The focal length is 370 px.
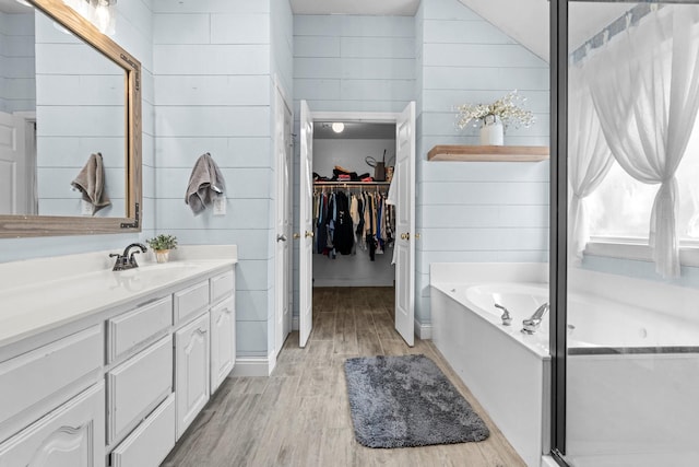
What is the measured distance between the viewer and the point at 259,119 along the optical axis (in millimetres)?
2482

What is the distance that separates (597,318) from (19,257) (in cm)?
214

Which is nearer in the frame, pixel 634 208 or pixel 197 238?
pixel 634 208

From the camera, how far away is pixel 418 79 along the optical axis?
135 inches

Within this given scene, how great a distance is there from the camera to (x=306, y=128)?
3164 millimetres

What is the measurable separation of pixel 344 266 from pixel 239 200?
3.86m

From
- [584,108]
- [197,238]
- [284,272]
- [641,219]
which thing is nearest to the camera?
[641,219]

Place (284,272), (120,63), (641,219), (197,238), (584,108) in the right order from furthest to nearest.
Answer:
1. (284,272)
2. (197,238)
3. (120,63)
4. (584,108)
5. (641,219)

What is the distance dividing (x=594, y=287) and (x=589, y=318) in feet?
0.41

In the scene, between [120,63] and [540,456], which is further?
[120,63]

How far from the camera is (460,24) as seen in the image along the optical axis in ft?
10.8

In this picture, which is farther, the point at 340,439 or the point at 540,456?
the point at 340,439

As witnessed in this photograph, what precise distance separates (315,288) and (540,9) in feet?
15.0

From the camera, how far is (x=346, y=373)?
2518mm

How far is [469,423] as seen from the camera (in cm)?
189

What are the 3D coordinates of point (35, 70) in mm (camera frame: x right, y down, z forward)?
(-1295, -671, 1546)

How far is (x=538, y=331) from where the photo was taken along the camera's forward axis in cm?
180

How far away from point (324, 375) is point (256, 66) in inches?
82.9

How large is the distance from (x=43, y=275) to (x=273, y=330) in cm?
145

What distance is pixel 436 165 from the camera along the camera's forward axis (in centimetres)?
331

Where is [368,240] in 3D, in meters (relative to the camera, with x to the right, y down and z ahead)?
(0.29, 0.10, 5.59)

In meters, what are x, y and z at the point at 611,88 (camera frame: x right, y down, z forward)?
(0.84, -0.46, 1.20)

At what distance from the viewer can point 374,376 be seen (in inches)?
96.6
